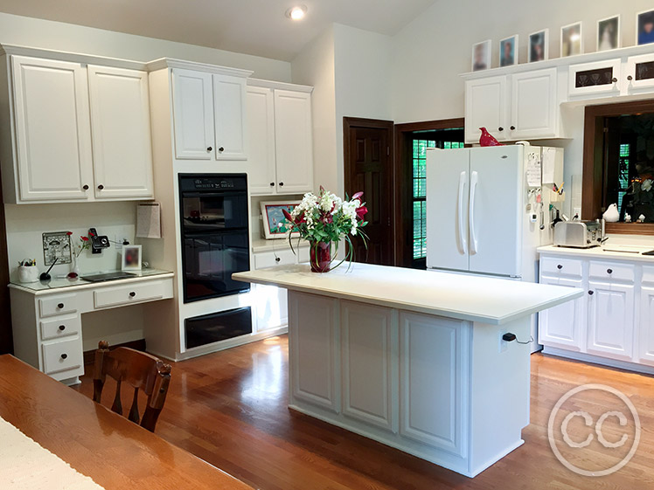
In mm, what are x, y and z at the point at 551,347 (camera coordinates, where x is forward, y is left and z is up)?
(4789, -1801, -821)

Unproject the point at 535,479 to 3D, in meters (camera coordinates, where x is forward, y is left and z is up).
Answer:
(2.82, -0.98, -1.11)

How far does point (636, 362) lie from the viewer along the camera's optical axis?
14.0 feet

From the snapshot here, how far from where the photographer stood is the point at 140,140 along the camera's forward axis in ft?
15.2

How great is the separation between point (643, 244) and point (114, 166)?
4.14 m

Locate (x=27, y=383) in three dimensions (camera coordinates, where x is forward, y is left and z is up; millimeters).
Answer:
(2084, 1046, -483)

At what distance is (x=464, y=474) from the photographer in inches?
113

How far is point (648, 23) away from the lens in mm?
4258

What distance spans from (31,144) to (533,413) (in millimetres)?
3716

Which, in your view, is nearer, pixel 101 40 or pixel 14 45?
pixel 14 45

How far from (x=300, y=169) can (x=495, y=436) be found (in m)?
3.44

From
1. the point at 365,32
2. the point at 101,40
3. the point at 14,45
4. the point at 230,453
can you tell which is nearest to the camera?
the point at 230,453

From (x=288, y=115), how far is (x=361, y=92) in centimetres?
82

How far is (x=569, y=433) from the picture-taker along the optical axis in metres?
3.31

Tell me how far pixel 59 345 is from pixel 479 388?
2.87m

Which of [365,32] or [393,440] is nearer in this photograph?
[393,440]

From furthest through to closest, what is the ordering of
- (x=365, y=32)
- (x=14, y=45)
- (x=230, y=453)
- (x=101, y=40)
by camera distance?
(x=365, y=32) → (x=101, y=40) → (x=14, y=45) → (x=230, y=453)

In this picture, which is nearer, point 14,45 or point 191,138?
point 14,45

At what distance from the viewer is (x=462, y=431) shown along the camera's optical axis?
2848 mm

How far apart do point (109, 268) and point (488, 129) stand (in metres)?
3.38

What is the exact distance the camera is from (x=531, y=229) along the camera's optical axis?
15.5 feet

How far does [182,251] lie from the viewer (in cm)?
470

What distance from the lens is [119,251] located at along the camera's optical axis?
4.89 m
